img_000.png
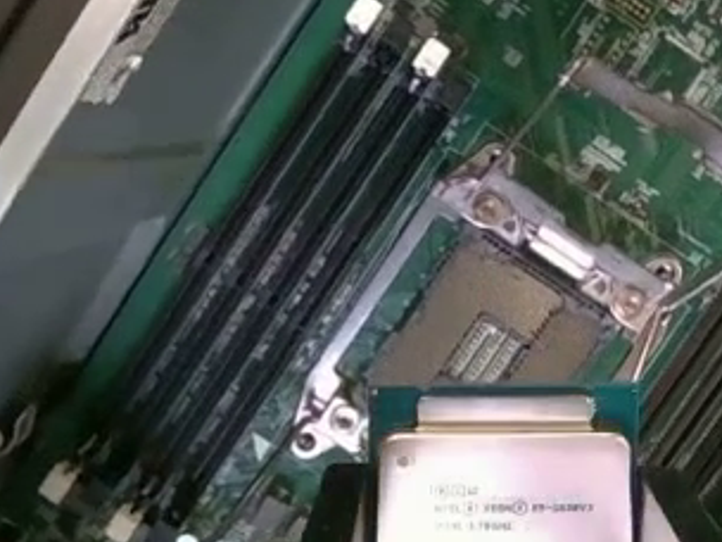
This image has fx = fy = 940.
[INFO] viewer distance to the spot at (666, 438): 10.2 inches
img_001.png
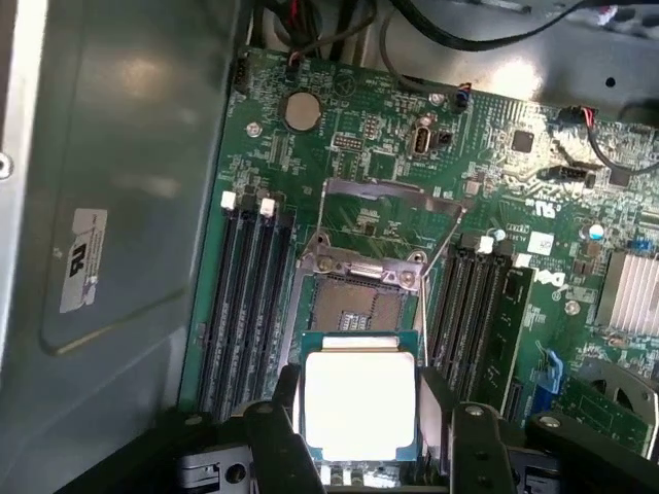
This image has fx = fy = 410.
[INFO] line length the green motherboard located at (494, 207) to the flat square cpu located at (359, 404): 5.5 inches
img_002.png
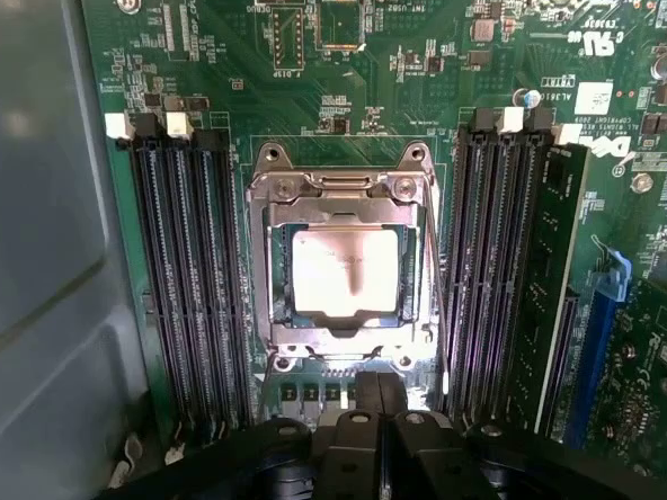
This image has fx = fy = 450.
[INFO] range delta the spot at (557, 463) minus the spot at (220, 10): -2.8 inches
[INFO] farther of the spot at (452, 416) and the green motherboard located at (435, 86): the spot at (452, 416)
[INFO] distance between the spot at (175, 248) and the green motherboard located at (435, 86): 4.7 inches
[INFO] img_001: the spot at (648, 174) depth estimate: 8.9 inches
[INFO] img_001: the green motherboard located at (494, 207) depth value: 8.9 inches
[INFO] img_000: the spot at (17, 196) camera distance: 4.4 inches
